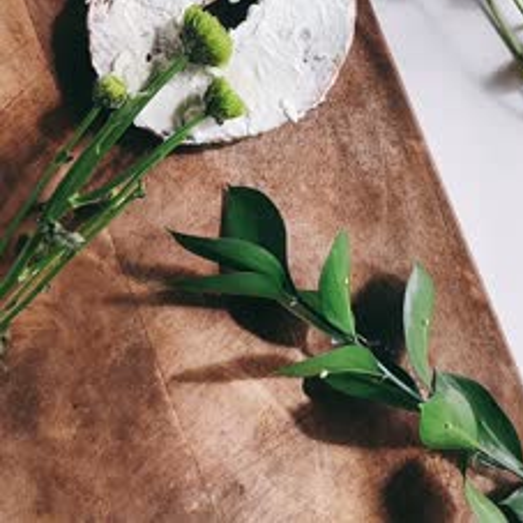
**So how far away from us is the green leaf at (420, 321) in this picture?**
about 0.86 m

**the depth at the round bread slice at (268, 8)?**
about 0.90 m

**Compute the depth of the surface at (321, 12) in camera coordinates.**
about 0.90 m

